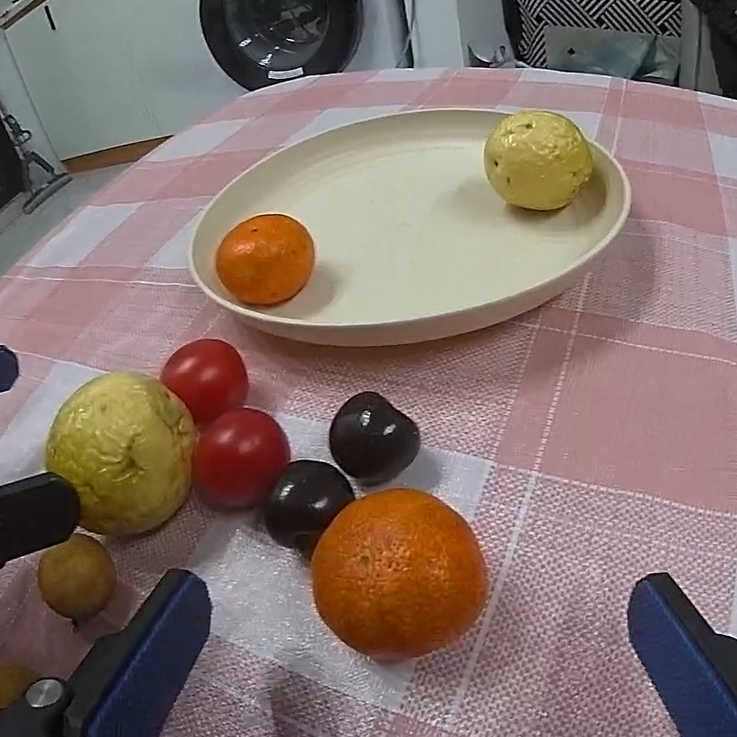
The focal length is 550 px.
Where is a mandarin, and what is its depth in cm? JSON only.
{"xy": [400, 570], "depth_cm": 10.7}
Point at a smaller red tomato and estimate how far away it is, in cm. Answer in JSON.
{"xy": [242, 450], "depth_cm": 14.2}
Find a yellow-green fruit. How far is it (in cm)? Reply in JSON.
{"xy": [119, 438], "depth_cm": 13.1}
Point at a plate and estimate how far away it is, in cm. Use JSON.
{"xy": [419, 250], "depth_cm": 22.8}
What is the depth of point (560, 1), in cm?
117.4
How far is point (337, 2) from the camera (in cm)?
93.2
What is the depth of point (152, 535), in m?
0.161
